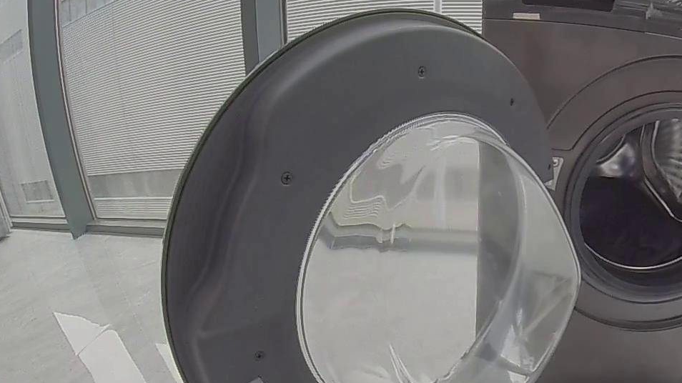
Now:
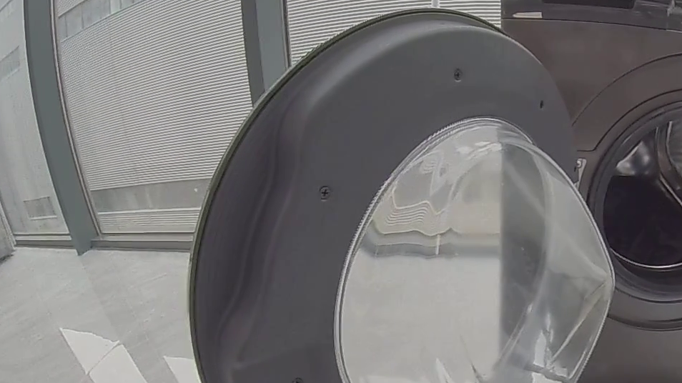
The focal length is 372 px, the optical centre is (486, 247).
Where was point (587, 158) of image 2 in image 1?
[564, 157]
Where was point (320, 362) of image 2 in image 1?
[282, 338]
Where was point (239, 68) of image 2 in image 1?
[237, 57]
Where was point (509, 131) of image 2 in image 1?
[476, 128]
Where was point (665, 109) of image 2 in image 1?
[643, 111]
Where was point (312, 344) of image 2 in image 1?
[273, 320]
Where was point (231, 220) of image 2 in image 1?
[201, 201]
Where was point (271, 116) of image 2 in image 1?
[241, 105]
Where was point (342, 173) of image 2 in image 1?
[305, 161]
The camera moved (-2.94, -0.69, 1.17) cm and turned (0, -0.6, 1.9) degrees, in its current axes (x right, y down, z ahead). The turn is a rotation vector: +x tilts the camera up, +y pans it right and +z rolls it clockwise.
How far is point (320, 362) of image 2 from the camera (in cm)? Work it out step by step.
Match in image 1: (282, 338)
Lens distortion: too large to triangulate
Depth ≈ 22.5 cm
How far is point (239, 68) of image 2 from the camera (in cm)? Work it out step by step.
Match in image 1: (237, 57)
Lens distortion: too large to triangulate
Depth ≈ 107.4 cm
